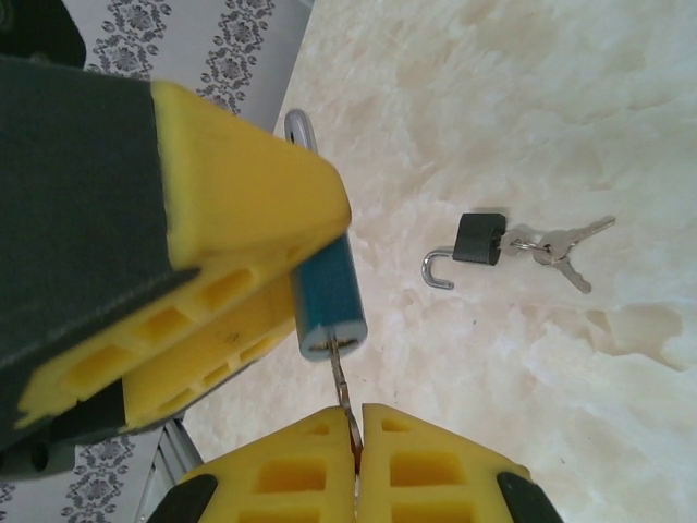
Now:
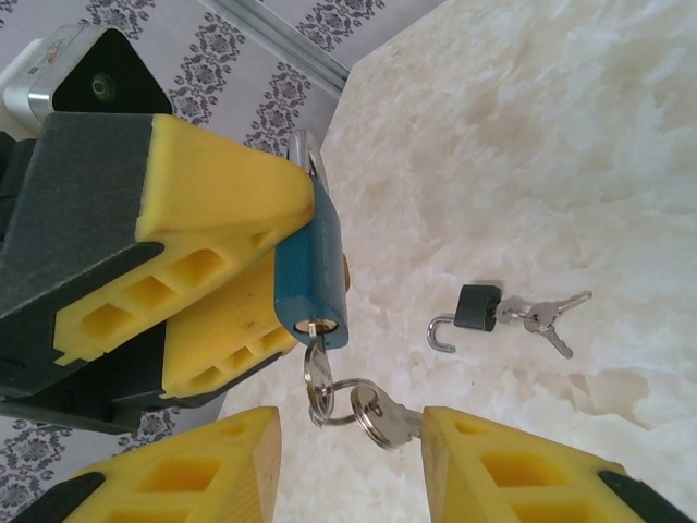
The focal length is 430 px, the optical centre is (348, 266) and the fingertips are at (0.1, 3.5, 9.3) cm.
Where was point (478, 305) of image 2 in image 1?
[481, 236]
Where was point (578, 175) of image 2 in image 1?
[601, 79]
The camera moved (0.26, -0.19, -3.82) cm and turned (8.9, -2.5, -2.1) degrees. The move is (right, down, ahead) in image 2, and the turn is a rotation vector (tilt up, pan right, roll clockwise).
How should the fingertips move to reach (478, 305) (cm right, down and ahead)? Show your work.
In image 1: (481, 236)
Lens distortion: small
Without the rotation = (481, 236) rotated by (-8.9, 2.5, 2.1) degrees = (502, 308)
Shift in x = 502 - 478 = 24 px
Pixels from centre = 502 - 348 = 154 px
Depth = (focal length · move right - pixels from centre · move ahead) / shift = (430 · 0.26 - 154 · (-3.82)) / 24 = (111.8 - (-588.28)) / 24 = 700.08 / 24 = 29.2 cm
Right of the camera = (x - centre x) · depth / focal length = (478 - 348) · 29.2 / 430 = 8.8 cm
Down from the camera = (y - centre y) · depth / focal length = (305 - 266) · 29.2 / 430 = 2.6 cm
From the fingertips = (right, down, depth) - fingertips = (8.8, 2.6, 29.2) - (0.1, 3.5, 9.3) = (8.7, -0.9, 19.9) cm
If I closed now, would that point be between the fingertips? no
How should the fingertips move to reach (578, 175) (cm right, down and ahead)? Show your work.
In image 1: (601, 79)
Lens distortion: small
Without the rotation = (601, 79) rotated by (-8.9, 2.5, 2.1) degrees = (618, 159)
Shift in x = 618 - 578 = 40 px
Pixels from centre = 618 - 348 = 270 px
Depth = (focal length · move right - pixels from centre · move ahead) / shift = (430 · 0.26 - 270 · (-3.82)) / 40 = (111.8 - (-1031.4)) / 40 = 1143.2 / 40 = 28.6 cm
Right of the camera ≈ 15.5 cm
Down from the camera ≈ -6.0 cm
From the fingertips = (right, down, depth) - fingertips = (15.5, -6.0, 28.6) - (0.1, 3.5, 9.3) = (15.4, -9.5, 19.3) cm
If I closed now, would that point be between the fingertips? no
